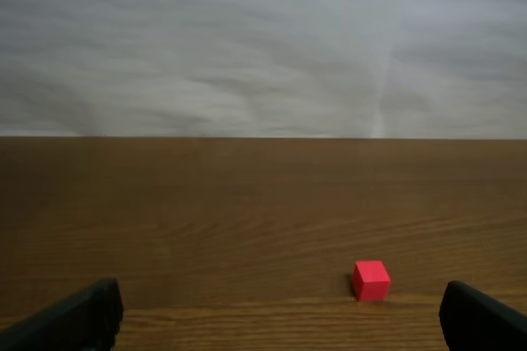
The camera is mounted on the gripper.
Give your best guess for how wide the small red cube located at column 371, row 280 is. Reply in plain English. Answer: Around 34 millimeters, I'd say.
